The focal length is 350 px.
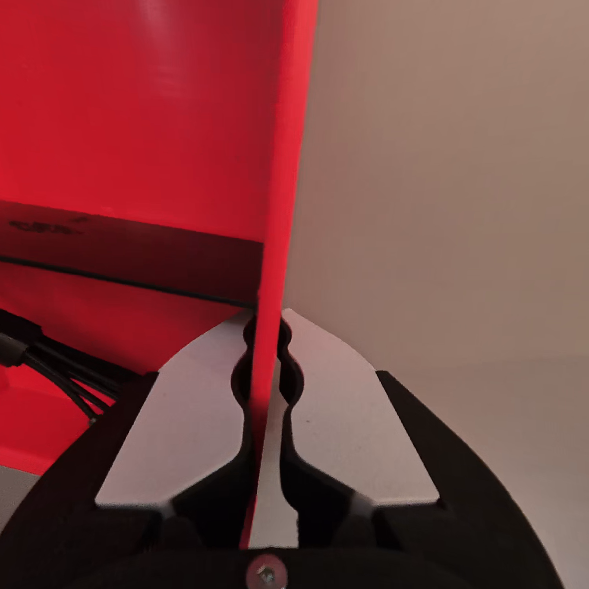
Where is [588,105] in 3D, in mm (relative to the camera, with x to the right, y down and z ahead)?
(106, -67, 144)

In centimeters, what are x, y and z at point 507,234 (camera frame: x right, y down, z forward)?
(9.1, -2.4, 16.0)

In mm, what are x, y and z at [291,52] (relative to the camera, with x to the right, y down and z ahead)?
(-1, -45, 72)

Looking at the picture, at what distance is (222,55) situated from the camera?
0.473 feet

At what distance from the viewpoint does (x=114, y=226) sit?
0.159 m

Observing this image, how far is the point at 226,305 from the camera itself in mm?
176

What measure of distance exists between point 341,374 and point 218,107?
0.120m

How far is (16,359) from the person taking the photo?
0.153 meters

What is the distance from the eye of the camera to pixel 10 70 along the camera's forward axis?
6.06 inches

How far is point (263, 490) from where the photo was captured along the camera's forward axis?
0.237 metres

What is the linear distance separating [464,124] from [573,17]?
0.135 feet

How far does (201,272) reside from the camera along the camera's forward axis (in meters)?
0.124

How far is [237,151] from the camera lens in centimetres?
15.5

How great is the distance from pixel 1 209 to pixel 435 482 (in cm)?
20.7

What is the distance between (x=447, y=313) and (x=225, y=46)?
0.148 m

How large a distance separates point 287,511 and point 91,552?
0.227 m

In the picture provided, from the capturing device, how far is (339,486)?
0.208 feet

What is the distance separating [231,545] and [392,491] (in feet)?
0.303
